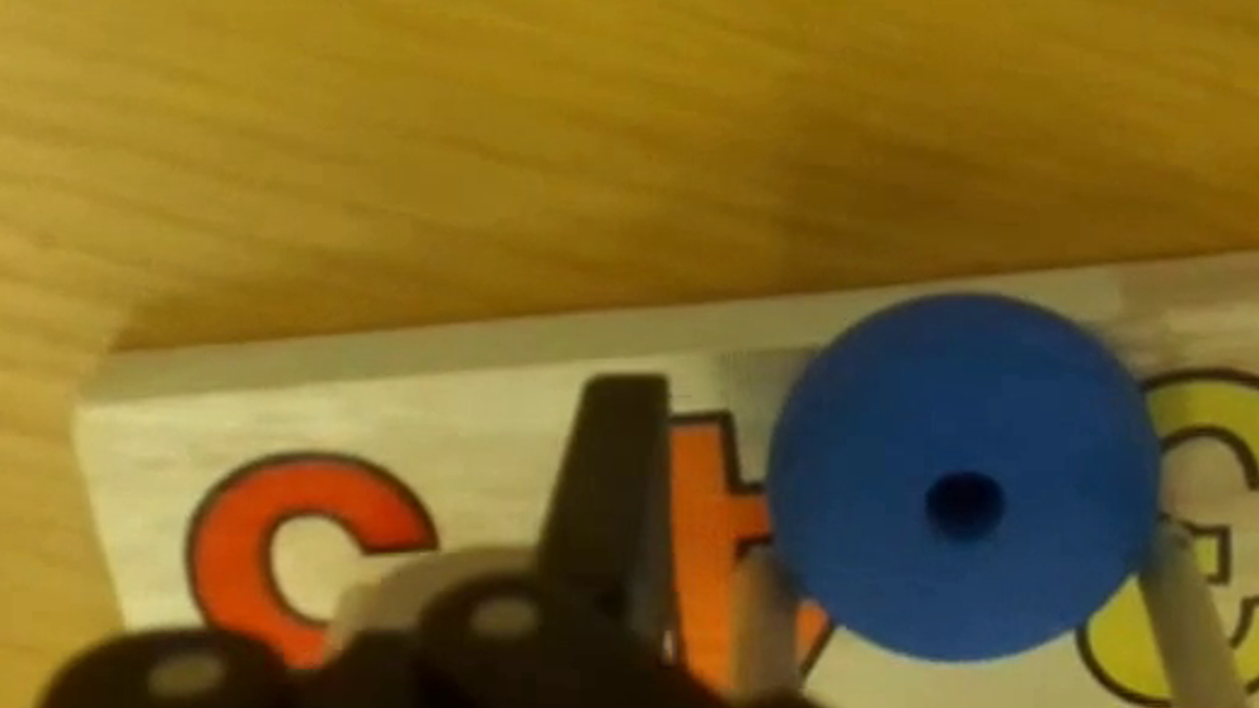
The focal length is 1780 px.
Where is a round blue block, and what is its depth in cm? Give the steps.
Pixel: (964, 459)
Opposite edges: (767, 477), (1158, 477)
Size in the image = 1158 - 767 = 391 px
Real size ≈ 3.8 cm
Depth = focal length × real size / size in the image = 1780 × 3.8 / 391 = 17.3 cm
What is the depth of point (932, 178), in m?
0.179
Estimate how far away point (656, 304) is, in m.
0.184
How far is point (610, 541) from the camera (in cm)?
12.6
